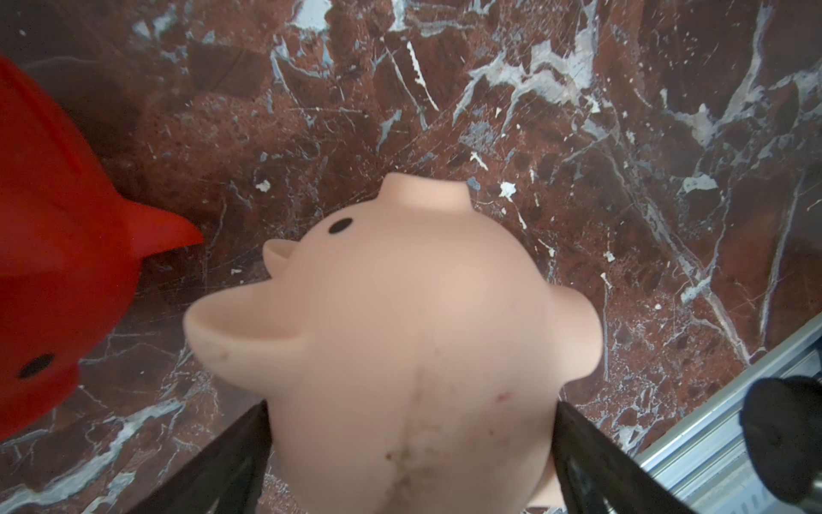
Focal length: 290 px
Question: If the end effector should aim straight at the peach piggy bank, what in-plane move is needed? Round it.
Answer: left 0.00 metres / up 0.04 metres

